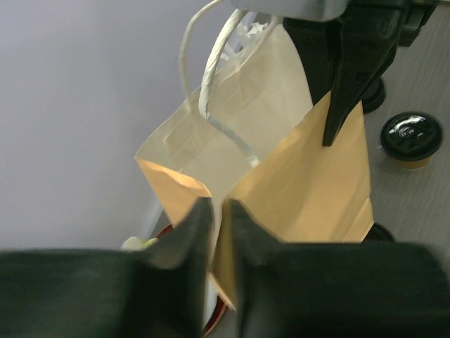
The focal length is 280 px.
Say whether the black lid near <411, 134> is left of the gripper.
no
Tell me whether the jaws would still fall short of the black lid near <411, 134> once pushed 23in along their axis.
no
